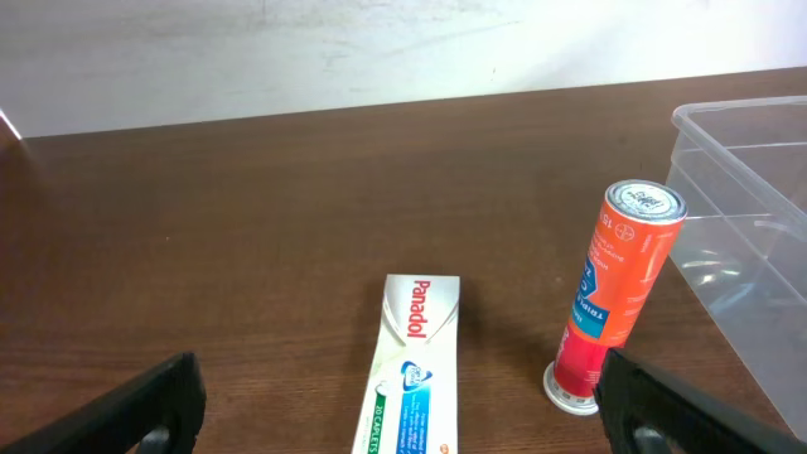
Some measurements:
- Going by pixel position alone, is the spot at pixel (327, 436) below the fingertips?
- yes
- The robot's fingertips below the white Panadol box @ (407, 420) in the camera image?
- no
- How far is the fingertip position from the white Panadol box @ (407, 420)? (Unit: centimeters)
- 12.5 centimeters
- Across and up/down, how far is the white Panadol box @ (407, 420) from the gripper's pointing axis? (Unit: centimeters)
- right 0.2 centimeters, down 10.4 centimeters
